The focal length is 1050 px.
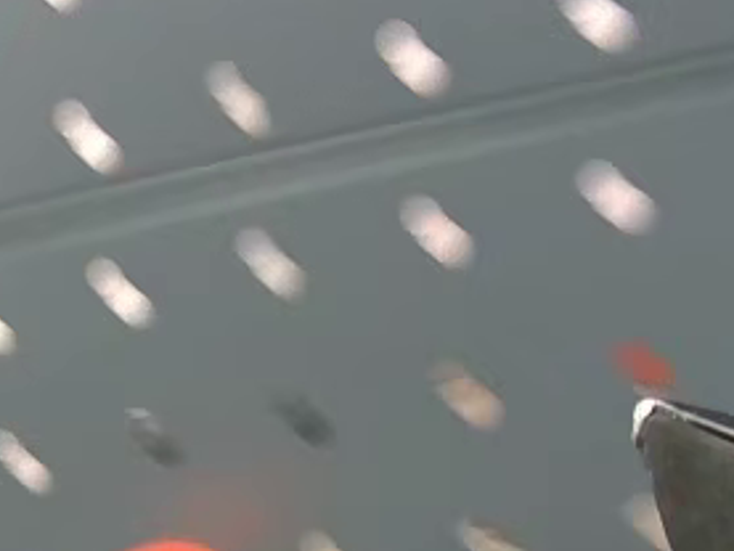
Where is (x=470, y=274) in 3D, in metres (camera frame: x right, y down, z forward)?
(0.015, 0.000, 0.164)

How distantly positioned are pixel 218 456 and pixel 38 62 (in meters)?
0.071

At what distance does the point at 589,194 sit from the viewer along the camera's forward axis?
16.1 cm

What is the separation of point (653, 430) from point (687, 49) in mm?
69

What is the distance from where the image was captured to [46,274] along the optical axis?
0.172m

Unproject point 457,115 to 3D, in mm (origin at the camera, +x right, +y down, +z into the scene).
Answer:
(13, -24, 162)

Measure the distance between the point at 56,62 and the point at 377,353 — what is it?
7.0 cm

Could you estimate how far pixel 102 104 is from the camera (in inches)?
6.59

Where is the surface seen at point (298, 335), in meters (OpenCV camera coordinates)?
(-0.011, 0.010, 0.168)

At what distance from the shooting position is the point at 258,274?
0.168 meters

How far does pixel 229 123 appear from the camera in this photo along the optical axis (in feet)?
0.543

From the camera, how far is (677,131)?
0.158 m

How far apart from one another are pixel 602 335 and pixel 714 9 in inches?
1.88

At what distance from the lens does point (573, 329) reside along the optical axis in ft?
0.536

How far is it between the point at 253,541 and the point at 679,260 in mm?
80

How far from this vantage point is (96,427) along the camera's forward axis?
6.85 inches

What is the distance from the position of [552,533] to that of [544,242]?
0.046 m

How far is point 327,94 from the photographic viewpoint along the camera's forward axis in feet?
0.535
